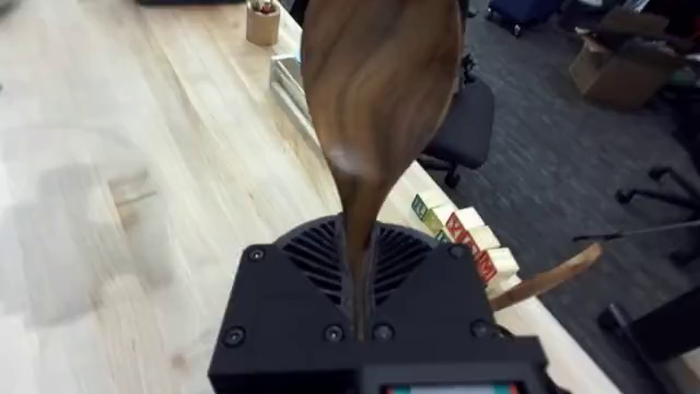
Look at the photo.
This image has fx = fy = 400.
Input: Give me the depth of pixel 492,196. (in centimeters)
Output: 191.9 cm or so.
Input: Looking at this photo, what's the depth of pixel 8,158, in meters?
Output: Its depth is about 0.469 m.
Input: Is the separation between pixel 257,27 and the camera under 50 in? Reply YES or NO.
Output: YES
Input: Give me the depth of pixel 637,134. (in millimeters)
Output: Somewhere near 2652 mm.
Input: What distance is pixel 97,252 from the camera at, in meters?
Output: Its depth is about 0.422 m.
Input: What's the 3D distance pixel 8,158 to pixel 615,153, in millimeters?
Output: They're about 2795 mm apart.
